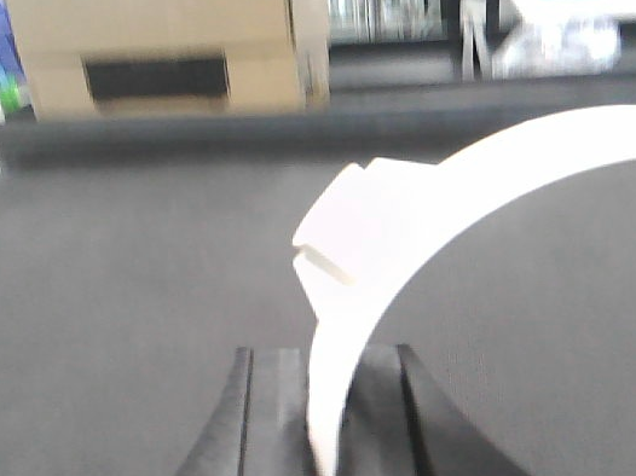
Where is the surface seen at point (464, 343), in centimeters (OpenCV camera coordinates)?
(12.6, 9.1, 51.4)

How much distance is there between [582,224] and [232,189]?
0.45 m

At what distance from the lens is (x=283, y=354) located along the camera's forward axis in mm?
106

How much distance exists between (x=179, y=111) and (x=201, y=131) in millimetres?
44

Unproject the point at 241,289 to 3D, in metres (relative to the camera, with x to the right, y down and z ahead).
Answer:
(-0.080, 0.053, 0.623)

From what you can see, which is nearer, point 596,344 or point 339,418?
point 339,418

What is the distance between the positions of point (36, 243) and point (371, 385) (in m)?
0.75

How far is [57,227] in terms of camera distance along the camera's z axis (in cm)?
79.4

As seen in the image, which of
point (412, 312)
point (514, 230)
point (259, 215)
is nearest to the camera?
point (412, 312)

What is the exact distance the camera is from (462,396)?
0.46m

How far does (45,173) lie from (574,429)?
0.85 meters

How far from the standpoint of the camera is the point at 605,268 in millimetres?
591

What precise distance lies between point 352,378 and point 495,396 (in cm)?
39.9

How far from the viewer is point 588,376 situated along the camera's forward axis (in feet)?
1.54

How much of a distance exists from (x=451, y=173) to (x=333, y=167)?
776 millimetres

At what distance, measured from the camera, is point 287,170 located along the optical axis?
0.87 metres

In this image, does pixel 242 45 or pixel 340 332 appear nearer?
pixel 340 332

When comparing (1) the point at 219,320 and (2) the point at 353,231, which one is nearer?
(2) the point at 353,231

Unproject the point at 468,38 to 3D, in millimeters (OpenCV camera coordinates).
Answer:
(379, -505, 1505)

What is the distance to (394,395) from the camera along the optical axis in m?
0.10

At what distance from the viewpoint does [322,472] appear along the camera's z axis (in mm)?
81

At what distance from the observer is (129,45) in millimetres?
920

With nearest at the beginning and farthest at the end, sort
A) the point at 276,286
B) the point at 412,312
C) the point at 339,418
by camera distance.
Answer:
the point at 339,418, the point at 412,312, the point at 276,286
